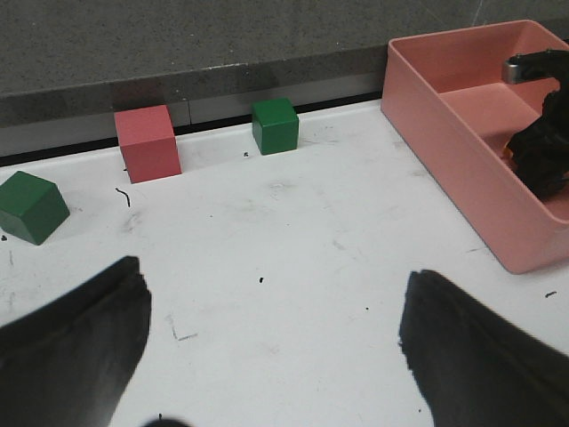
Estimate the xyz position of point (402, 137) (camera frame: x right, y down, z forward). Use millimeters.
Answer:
(158, -76, 588)

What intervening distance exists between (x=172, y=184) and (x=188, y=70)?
0.438 feet

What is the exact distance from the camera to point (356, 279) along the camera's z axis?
1.443 feet

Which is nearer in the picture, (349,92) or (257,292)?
(257,292)

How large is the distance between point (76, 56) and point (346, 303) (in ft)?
1.358

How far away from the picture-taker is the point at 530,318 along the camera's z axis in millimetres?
419

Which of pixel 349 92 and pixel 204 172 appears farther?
pixel 349 92

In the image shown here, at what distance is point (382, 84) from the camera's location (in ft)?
2.078

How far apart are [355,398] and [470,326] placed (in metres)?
0.316

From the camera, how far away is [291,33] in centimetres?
57.6

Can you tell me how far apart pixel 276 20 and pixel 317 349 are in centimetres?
42.9

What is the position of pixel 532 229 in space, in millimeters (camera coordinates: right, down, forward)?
(227, 33, 404)

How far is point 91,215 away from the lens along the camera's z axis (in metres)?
0.478

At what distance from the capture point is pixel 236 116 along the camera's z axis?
0.590 m

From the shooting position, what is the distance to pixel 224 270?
17.28 inches

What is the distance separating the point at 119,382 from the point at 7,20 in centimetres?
62.3

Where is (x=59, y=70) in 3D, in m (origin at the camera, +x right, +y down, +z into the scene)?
(-0.253, -0.138, 0.493)

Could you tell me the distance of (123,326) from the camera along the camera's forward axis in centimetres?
9.7

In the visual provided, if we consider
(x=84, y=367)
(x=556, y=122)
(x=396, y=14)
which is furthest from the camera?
(x=396, y=14)

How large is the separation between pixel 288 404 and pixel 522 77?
1.366 feet

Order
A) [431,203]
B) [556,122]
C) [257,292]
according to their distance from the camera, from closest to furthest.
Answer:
1. [257,292]
2. [556,122]
3. [431,203]

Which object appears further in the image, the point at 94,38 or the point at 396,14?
the point at 396,14

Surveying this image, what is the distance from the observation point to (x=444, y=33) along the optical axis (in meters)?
0.575
